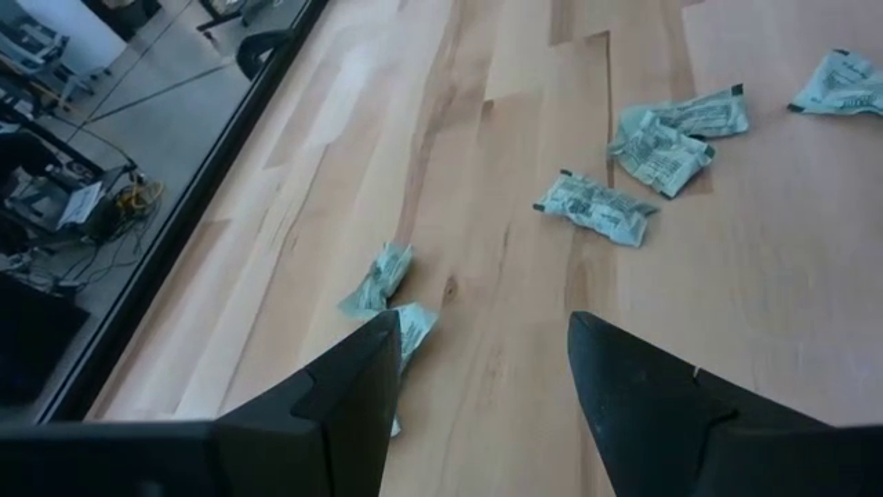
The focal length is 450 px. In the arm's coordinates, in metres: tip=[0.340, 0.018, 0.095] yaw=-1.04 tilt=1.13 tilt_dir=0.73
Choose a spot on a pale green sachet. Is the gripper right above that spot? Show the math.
Pale green sachet: at (599, 207)
Where the gripper would land: (562, 449)
Gap right in the image ≈ 0.039 m
Gap up in the image ≈ 0.102 m
Image right, in the arm's axes = (cos(yaw), sin(yaw)) = (cos(-1.04), sin(-1.04)) = (0.506, -0.862)
Image up, in the arm's axes = (-sin(yaw), cos(yaw)) = (0.862, 0.506)
Move = gap right × image right + gap up × image up = 0.039 × (0.506, -0.862) + 0.102 × (0.862, 0.506) = (0.108, 0.018) m
New position = tip + move = (0.340, 0.018) + (0.108, 0.018) = (0.448, 0.036) m
Length of the move = √(0.108² + 0.018²) = 0.109 m
Lined up (within 0.02 m)? 0.109 ≥ 0.02, so no
